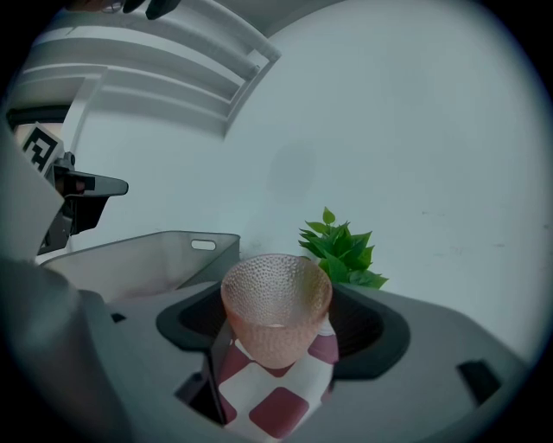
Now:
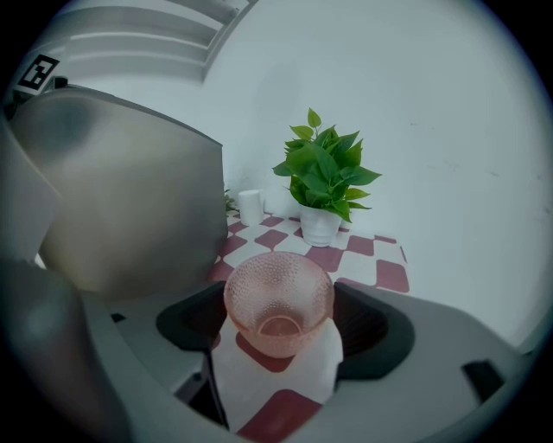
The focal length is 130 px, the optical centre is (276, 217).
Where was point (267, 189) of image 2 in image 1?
hidden
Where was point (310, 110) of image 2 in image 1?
[326, 209]
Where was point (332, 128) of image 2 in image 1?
[345, 225]
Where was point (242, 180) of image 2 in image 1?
[254, 245]
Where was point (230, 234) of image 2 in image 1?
hidden
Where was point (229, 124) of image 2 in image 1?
[246, 188]
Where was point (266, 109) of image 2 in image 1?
[282, 184]
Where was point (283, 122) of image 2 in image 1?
[298, 201]
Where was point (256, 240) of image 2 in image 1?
hidden
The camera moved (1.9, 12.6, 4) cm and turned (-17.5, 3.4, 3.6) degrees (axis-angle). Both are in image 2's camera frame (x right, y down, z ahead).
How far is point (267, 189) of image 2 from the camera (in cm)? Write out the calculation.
Match in image 1: hidden, so can't triangulate
Depth by eye ≈ 52.0 cm
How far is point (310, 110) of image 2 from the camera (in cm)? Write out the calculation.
Match in image 1: (326, 209)
Lens distortion: too large to triangulate
Depth by eye ≈ 23.9 cm
